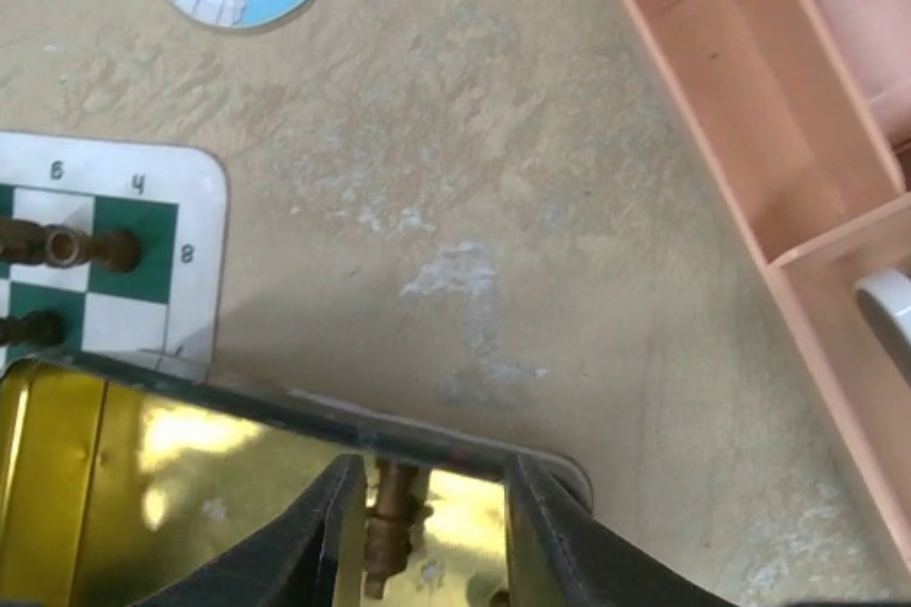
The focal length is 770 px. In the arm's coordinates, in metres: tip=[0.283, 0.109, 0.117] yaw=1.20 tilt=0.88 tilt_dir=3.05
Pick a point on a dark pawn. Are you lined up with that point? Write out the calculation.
Dark pawn: at (32, 331)
Spot straight below the gripper: (543, 417)
Offset right in the picture ≈ -0.189 m
Offset up in the picture ≈ 0.030 m
Picture right, in the arm's axes = (cos(yaw), sin(yaw)) = (cos(1.20), sin(1.20)) = (0.362, 0.932)
Picture up, in the arm's axes = (-sin(yaw), cos(yaw)) = (-0.932, 0.362)
Move = offset right × picture right + offset up × picture up = -0.189 × (0.362, 0.932) + 0.030 × (-0.932, 0.362) = (-0.096, -0.165) m
New position = tip + move = (0.283, 0.109) + (-0.096, -0.165) = (0.187, -0.056) m
Length of the move = √((-0.096)² + (-0.165)²) = 0.191 m
Lined up (within 0.02 m)? 0.191 ≥ 0.02, so no
